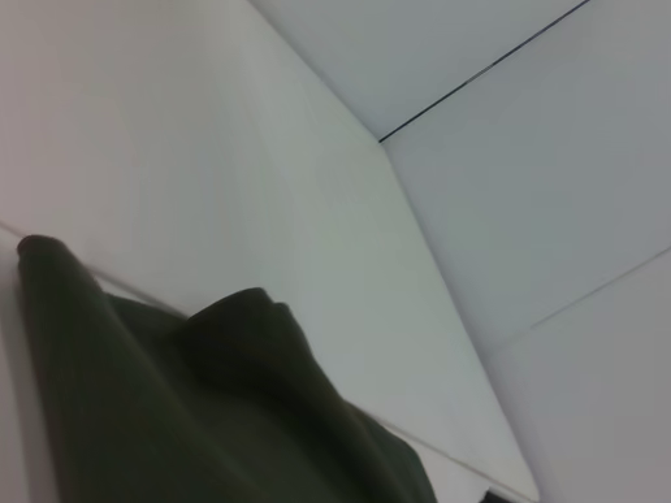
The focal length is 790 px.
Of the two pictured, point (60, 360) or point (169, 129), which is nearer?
point (60, 360)

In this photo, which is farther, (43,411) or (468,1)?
(468,1)

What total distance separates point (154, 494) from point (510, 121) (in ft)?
2.967

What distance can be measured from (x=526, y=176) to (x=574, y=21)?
0.231 m

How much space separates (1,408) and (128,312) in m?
0.097

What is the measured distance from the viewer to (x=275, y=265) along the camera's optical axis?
1.884 ft

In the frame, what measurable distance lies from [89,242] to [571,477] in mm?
670

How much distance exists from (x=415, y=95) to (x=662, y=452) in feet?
1.913

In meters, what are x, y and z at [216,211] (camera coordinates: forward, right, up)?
(0.538, -0.080, 0.027)

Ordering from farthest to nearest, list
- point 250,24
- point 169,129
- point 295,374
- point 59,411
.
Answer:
point 250,24, point 169,129, point 295,374, point 59,411

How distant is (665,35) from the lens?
39.59 inches

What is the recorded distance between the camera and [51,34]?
0.472m

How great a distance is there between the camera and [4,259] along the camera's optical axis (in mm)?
330

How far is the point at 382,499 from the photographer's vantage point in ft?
1.279

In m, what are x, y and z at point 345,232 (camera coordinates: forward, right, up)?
(0.779, 0.010, 0.019)

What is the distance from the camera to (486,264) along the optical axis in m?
1.038

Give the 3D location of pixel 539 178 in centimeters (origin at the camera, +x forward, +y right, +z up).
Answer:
(103.8, 26.8, 9.6)

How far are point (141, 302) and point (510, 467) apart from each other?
55.3 centimetres

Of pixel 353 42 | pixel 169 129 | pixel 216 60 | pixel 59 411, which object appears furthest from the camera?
pixel 353 42

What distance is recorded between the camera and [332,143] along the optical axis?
926mm

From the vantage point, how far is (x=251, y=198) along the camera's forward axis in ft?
1.986

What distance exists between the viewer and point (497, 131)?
3.605 ft

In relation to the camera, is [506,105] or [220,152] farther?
[506,105]
